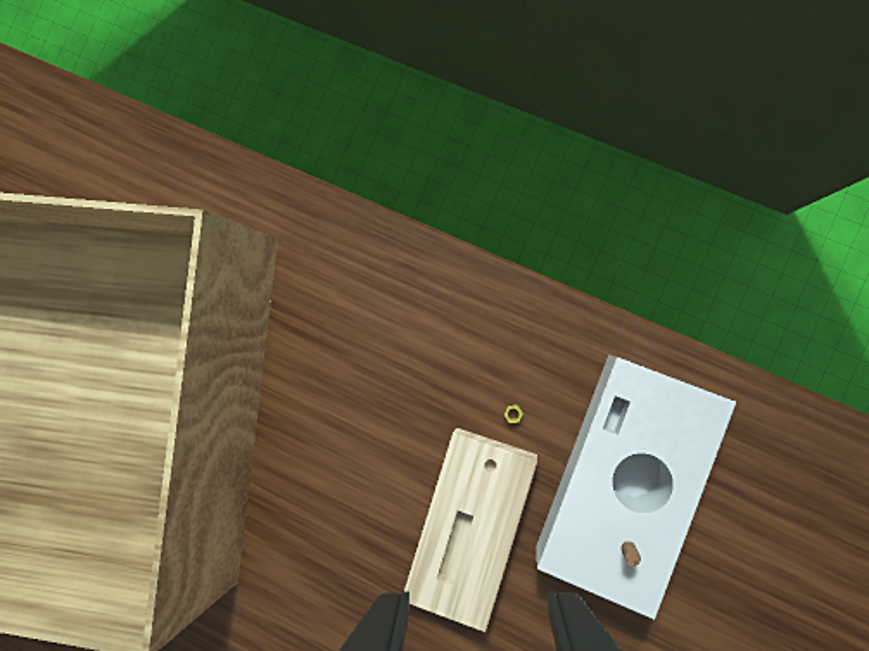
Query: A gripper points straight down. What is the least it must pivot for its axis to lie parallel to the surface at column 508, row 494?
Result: Approximately 90°
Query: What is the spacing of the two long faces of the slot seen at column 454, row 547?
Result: Approximately 0.01 metres
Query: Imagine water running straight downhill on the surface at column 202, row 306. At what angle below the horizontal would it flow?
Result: Approximately 90°
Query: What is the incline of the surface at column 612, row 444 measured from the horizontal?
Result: Approximately 0°
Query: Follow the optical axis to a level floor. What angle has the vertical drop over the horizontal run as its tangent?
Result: Approximately 80°
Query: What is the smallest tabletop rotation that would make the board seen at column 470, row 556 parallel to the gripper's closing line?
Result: Approximately 73°
